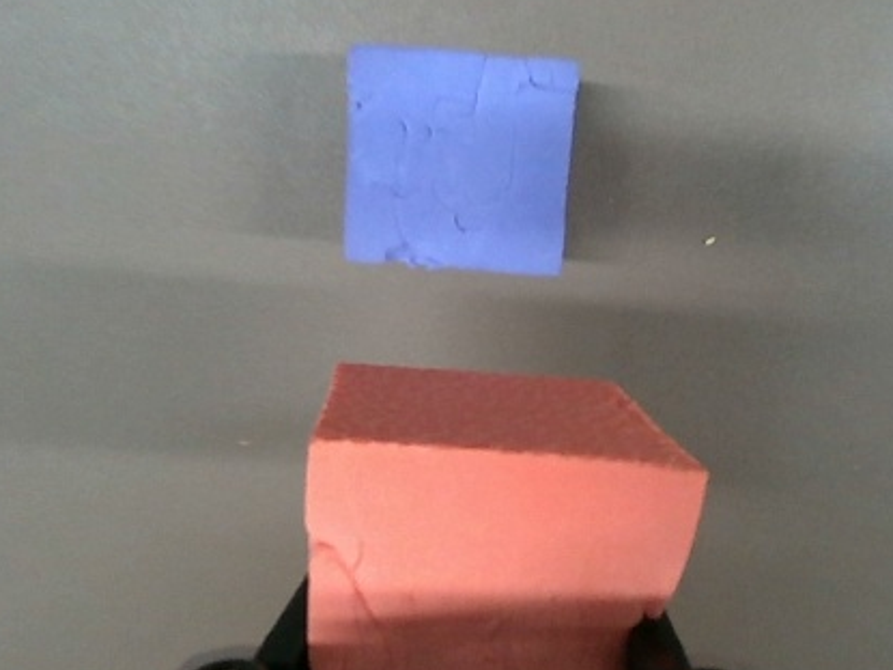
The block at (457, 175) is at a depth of 23.0 cm.
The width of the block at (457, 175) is 6.0 cm.
